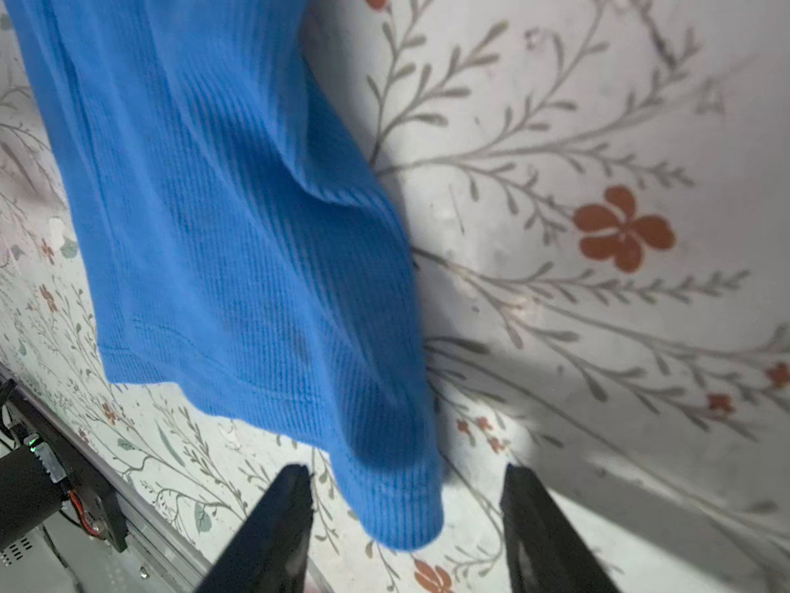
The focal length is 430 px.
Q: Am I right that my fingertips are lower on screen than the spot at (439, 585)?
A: No.
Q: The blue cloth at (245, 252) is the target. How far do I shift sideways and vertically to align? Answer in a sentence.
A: It needs 42 millimetres to the left and 33 millimetres up.
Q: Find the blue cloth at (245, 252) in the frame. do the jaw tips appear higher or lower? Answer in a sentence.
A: The jaw tips are lower in the frame.
